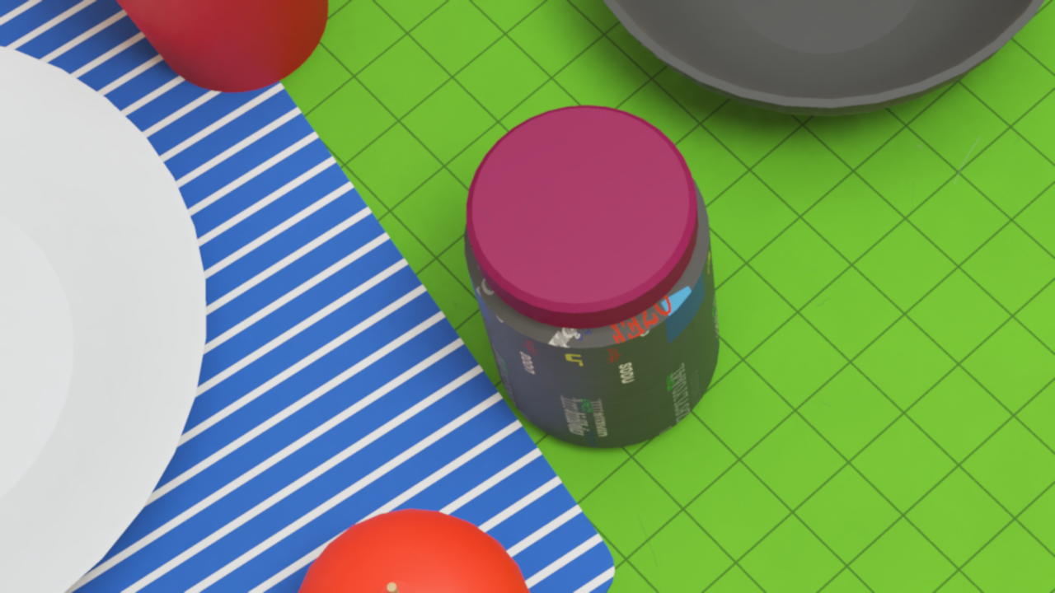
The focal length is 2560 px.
For the surface at (501, 52) versus the surface at (381, 552), the deeper object is the surface at (501, 52).
The jar at pixel (593, 275) is at a depth of 27.6 inches.
The straight-line distance between the jar at pixel (593, 275) and the surface at (474, 588) is 3.7 inches.
The estimated depth of the surface at (654, 250) from the camera is 27.6 inches.
By my estimate, the surface at (113, 305) is 32.2 inches from the camera.
The surface at (968, 8) is at a depth of 32.6 inches.
Measured from the camera, the surface at (460, 197) is 32.8 inches away.
From the viewpoint of this photo, the surface at (474, 588) is 28.1 inches away.
